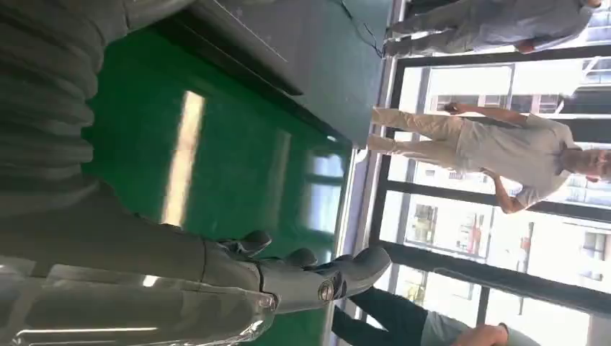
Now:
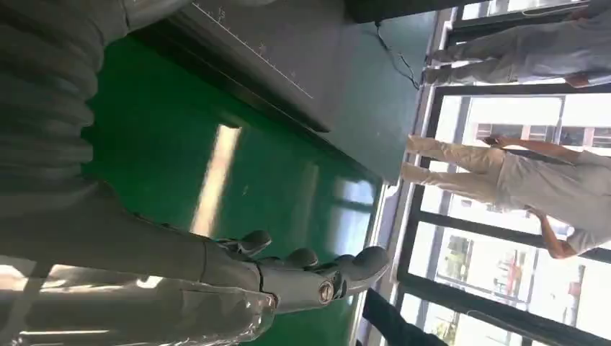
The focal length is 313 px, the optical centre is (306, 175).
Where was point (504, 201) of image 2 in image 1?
[463, 165]
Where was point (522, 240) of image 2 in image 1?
[479, 201]
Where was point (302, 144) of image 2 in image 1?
[277, 110]
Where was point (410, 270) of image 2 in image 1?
[381, 237]
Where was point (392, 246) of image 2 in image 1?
[363, 215]
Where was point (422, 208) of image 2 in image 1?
[389, 178]
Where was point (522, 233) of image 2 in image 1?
[478, 194]
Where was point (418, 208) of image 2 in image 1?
[385, 178]
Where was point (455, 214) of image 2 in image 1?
[419, 181]
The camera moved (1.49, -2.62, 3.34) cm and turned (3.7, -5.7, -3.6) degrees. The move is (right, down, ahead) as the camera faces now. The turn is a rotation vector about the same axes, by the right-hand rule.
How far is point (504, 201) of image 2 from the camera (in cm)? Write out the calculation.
Match in image 1: (463, 165)
Lens distortion: small
Without the rotation = (463, 165) rotated by (-3.7, 5.7, 3.6) degrees = (504, 197)
Parallax in y = 197 - 201 = -4 px, too small to triangulate
Depth by eye ≈ 181.6 cm
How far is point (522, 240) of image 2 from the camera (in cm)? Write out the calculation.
Match in image 1: (479, 201)
Lens distortion: small
Without the rotation = (479, 201) rotated by (-3.7, 5.7, 3.6) degrees = (521, 236)
Parallax in y = 236 - 240 = -4 px, too small to triangulate
Depth by eye ≈ 249.5 cm
